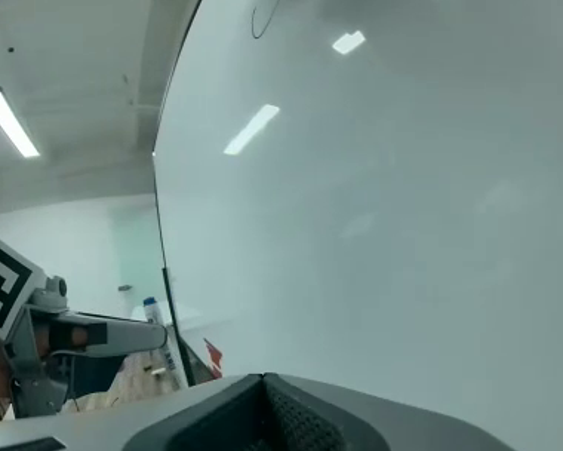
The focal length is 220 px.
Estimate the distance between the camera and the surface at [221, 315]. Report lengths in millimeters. 375 mm
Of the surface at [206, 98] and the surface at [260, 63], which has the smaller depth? the surface at [260, 63]
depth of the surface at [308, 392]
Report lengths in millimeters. 74 mm
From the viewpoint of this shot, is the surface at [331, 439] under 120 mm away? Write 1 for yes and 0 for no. 1
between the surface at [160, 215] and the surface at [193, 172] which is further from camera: the surface at [160, 215]
